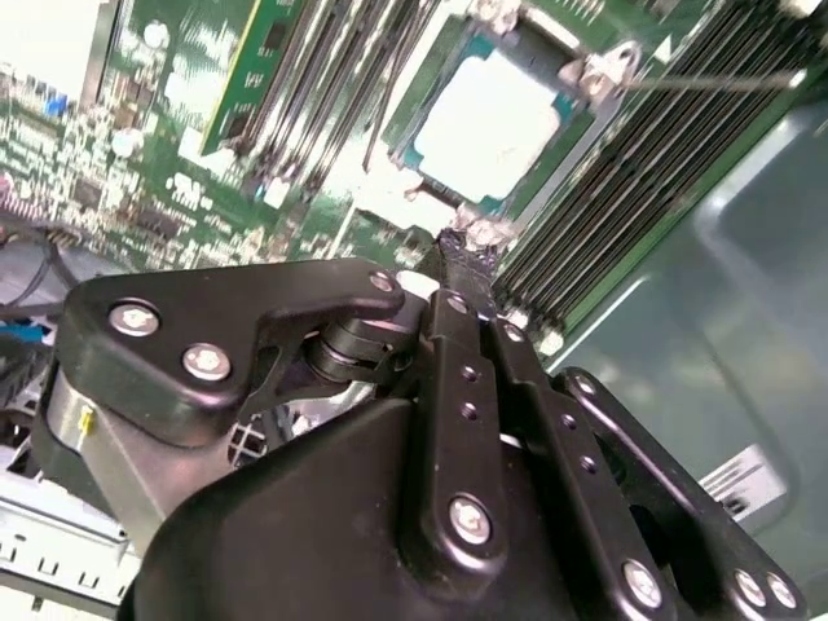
<question>Before the grasp: does the cpu at column 500, row 123 fit within a 23 millimetres grip aperture? (yes/no)</question>
<answer>no</answer>
<question>Distance of the cpu at column 500, row 123 from the lens? Roughly is fine.</question>
<answer>189 millimetres</answer>
